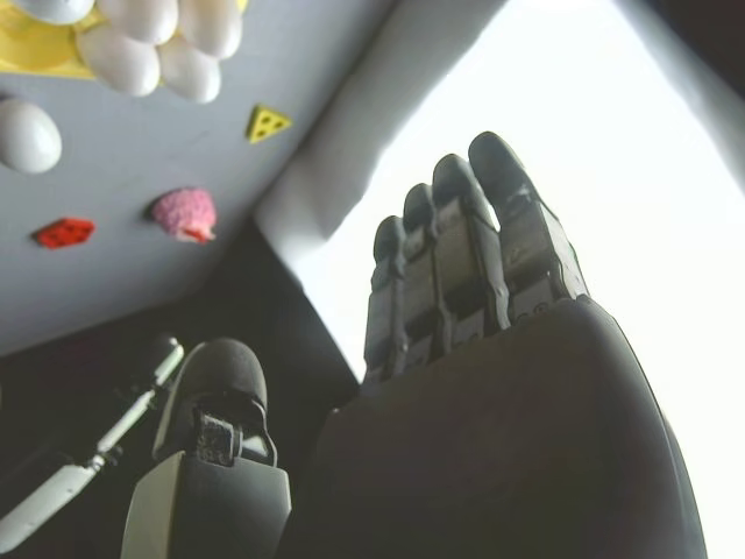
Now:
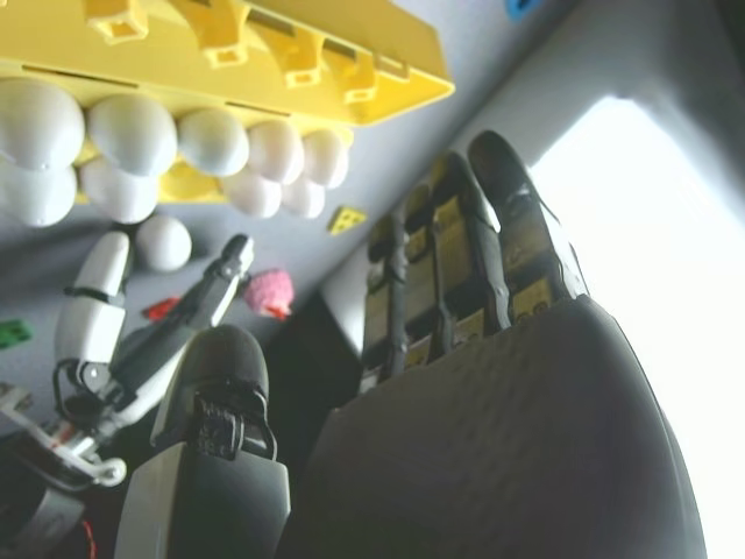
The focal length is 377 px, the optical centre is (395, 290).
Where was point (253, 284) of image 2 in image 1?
[164, 203]
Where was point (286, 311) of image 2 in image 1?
[209, 235]
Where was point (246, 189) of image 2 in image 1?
[110, 54]
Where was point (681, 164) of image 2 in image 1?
[624, 38]
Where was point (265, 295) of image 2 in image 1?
[181, 216]
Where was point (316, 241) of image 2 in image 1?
[234, 151]
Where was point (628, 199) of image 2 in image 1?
[568, 84]
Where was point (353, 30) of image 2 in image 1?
out of view
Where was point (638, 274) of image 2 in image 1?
[576, 170]
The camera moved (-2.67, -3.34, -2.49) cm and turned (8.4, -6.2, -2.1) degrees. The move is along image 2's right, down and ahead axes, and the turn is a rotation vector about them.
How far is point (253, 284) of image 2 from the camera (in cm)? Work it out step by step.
In image 1: (164, 203)
Lens distortion: small
Without the rotation = (164, 203) rotated by (-8.4, 6.2, 2.1) degrees = (223, 256)
Disparity in x = 223 - 253 = -30 px
Pixels from centre = 223 - 395 = -172 px
Depth = (focal length × move right - pixels from centre × move ahead) / disparity = (377 × (-2.67) - (-172) × (-2.49)) / (-30) = (-1006.59 - 428.28) / (-30) = -1434.87 / (-30) = 47.8 cm
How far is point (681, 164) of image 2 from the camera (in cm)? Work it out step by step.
In image 1: (624, 38)
Lens distortion: small
Without the rotation = (624, 38) rotated by (-8.4, 6.2, 2.1) degrees = (670, 105)
Disparity in y = 105 - 164 = -59 px
Pixels from centre = 105 - 290 = -185 px
Depth = (focal length × move down - pixels from centre × move ahead) / disparity = (377 × (-3.34) - (-185) × (-2.49)) / (-59) = (-1259.18 - 460.65) / (-59) = -1719.83 / (-59) = 29.1 cm
